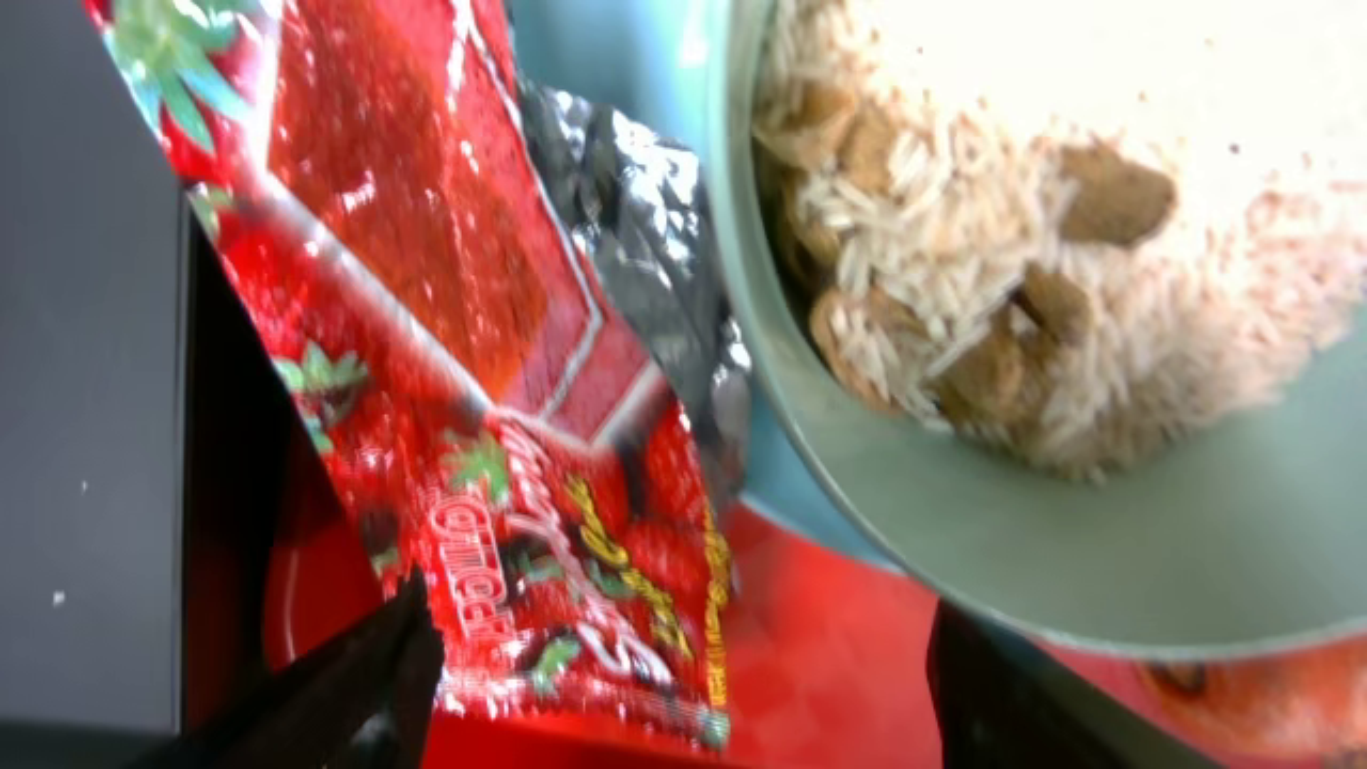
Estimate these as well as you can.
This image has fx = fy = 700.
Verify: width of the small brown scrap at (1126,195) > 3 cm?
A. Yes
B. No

B

